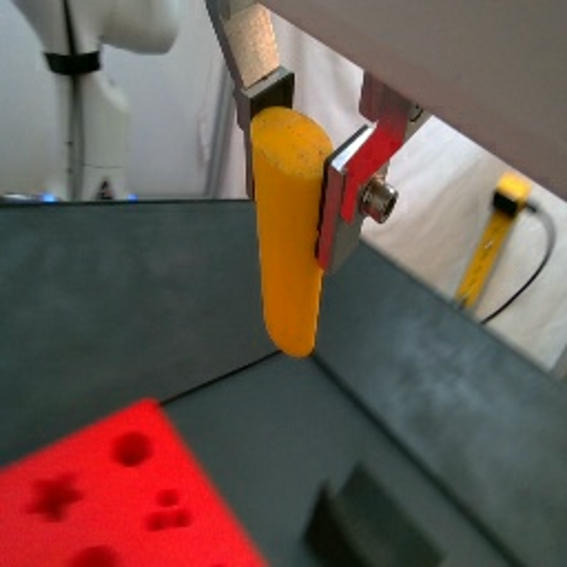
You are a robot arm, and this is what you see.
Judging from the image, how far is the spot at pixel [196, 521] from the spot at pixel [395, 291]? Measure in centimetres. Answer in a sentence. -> It comes to 46.4cm.
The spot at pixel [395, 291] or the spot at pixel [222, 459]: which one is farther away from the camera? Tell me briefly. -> The spot at pixel [395, 291].
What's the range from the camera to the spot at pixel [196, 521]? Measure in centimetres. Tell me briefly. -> Around 31.8cm.
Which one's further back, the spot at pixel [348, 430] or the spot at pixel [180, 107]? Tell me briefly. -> The spot at pixel [180, 107], I'd say.
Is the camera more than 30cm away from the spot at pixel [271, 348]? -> Yes.
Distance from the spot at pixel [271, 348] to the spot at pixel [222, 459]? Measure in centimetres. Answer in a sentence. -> It comes to 19.9cm.
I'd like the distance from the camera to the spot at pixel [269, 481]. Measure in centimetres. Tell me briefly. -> Maybe 43.3cm.
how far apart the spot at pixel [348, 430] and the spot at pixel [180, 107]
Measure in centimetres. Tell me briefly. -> About 83.7cm, straight-line.
